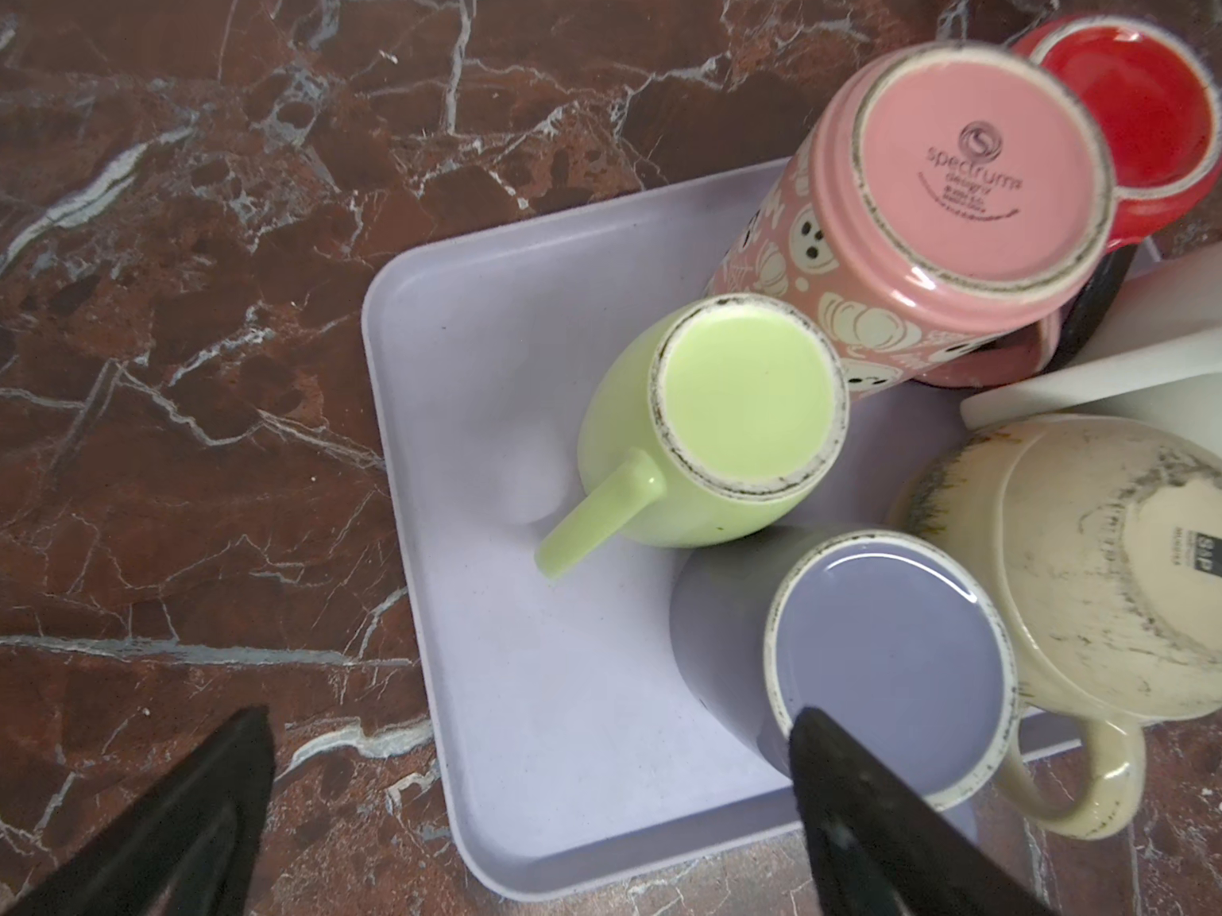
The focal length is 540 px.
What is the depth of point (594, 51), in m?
0.30
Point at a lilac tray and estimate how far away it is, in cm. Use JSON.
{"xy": [601, 782], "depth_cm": 22.9}
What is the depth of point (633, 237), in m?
0.27
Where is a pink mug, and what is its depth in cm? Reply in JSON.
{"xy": [930, 226], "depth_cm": 15.0}
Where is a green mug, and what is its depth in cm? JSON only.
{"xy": [712, 434], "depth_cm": 15.2}
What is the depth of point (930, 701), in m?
0.16
